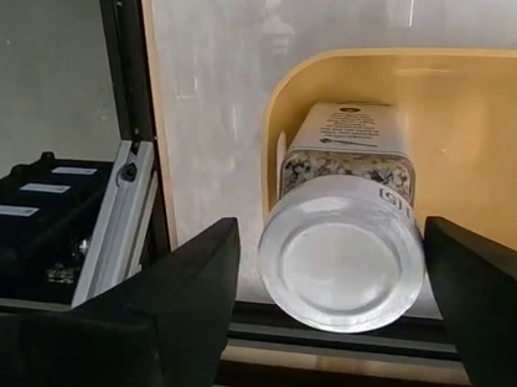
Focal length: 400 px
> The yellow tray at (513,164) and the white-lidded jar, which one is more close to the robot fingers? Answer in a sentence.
The white-lidded jar is nearest.
